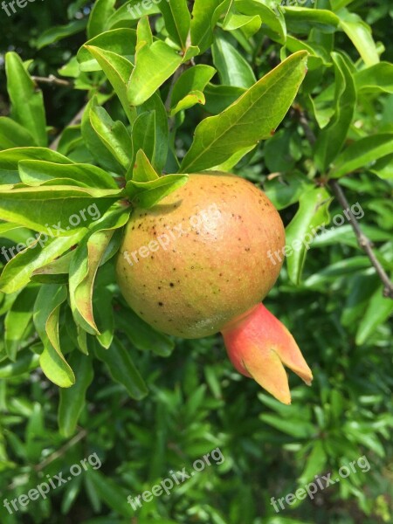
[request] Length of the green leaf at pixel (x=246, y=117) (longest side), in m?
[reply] around 0.061 m
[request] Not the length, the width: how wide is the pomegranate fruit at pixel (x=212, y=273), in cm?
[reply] I'd estimate 6.1 cm.
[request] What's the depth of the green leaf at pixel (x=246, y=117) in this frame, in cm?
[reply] It's roughly 26.8 cm from the lens.
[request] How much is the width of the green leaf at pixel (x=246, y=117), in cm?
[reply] Around 1.7 cm across.
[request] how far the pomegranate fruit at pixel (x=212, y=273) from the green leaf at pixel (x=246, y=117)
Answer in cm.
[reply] It's about 5.7 cm.
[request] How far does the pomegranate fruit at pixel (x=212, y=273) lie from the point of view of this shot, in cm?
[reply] 26.7 cm, roughly.
